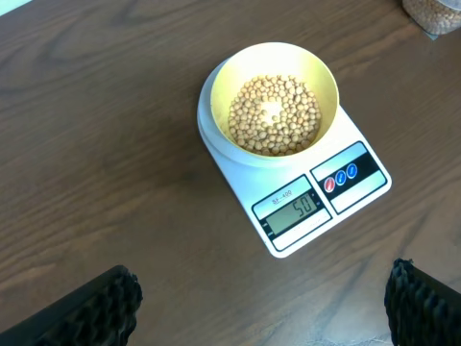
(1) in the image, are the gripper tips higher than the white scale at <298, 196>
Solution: no
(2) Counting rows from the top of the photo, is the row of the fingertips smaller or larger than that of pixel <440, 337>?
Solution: smaller
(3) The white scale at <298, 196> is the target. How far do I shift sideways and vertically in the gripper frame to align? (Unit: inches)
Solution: right: 1.4 in / down: 3.6 in
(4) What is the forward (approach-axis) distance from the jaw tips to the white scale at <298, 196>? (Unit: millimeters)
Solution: 212 mm
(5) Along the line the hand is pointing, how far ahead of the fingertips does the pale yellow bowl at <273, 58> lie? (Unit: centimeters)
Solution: 26.3 cm
